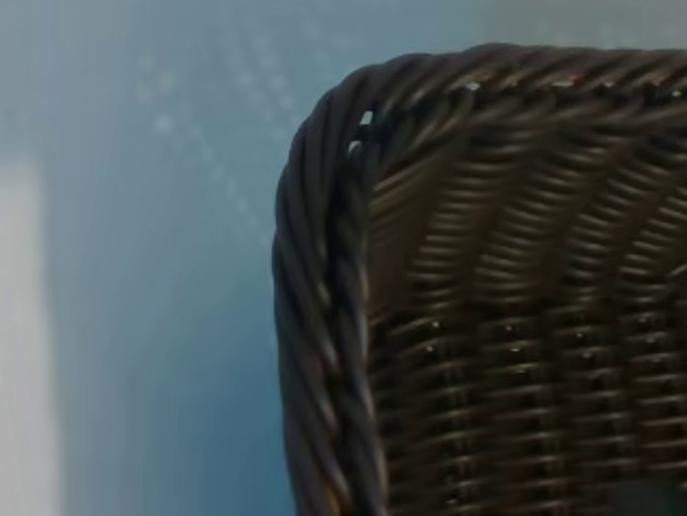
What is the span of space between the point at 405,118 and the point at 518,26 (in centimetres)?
10.8

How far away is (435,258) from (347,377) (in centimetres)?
6.9

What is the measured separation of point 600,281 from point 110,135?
11.9 cm

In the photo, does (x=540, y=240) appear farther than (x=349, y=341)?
Yes

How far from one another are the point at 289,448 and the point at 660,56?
0.331ft

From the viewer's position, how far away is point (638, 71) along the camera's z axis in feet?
0.676

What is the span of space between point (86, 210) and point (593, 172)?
0.110 m

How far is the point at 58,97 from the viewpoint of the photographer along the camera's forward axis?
0.826 feet

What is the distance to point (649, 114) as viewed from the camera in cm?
20.9

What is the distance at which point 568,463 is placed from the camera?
26.4 cm

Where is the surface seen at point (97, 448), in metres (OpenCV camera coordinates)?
(-0.051, 0.039, 0.245)

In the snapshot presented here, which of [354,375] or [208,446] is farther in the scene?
[208,446]

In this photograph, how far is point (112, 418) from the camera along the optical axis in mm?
246

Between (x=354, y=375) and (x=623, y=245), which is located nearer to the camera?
(x=354, y=375)

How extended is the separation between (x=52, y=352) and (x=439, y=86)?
10.4 centimetres

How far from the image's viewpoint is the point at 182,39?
0.262 meters

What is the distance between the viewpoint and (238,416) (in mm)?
254

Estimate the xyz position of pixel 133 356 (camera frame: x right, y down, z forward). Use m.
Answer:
(-0.045, 0.021, 0.249)

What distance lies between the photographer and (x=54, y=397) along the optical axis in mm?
243

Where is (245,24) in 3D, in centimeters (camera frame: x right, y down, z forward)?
(-2.3, -5.6, 26.7)

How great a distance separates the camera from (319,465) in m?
0.182
